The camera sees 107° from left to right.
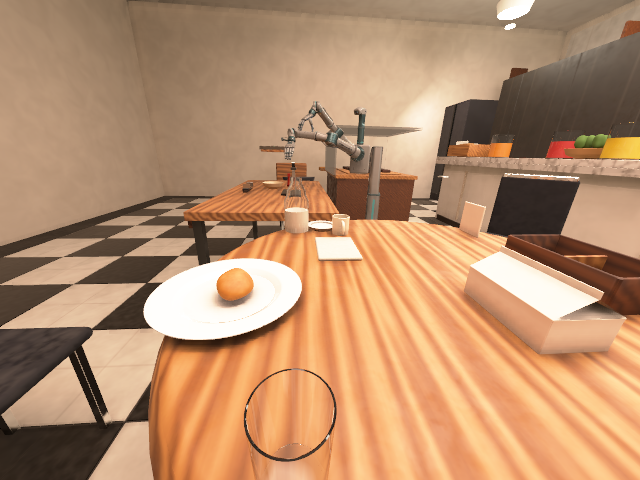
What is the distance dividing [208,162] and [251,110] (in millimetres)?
1679

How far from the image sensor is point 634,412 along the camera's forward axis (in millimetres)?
313

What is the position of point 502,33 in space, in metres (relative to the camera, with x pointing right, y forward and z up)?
(4.278, 5.593, 4.840)

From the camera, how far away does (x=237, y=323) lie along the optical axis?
0.431 m

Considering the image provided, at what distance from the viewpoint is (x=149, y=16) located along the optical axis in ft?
16.452

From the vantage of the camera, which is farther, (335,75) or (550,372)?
(335,75)

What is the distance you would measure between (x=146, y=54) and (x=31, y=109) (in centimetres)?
311.3

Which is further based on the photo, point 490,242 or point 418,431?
point 490,242

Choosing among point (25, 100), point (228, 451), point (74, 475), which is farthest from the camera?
point (25, 100)

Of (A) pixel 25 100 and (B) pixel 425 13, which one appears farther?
(B) pixel 425 13

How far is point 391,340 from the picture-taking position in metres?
0.425

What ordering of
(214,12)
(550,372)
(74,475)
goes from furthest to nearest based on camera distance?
(214,12), (74,475), (550,372)

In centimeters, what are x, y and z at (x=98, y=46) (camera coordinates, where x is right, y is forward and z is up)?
(-391.6, 421.9, 342.1)

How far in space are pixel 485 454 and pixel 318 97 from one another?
21.682 feet

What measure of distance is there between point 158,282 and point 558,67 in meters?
5.428

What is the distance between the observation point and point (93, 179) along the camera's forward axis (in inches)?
161.61

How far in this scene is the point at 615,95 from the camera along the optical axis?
2600 mm

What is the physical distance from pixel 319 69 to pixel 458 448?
676.4cm

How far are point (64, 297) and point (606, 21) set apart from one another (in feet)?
32.163

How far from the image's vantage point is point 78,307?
1.758 m

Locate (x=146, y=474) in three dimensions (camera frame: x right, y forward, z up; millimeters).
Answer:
(-626, 861, -846)

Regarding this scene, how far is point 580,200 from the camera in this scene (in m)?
2.211

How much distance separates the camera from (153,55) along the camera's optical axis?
206.34 inches
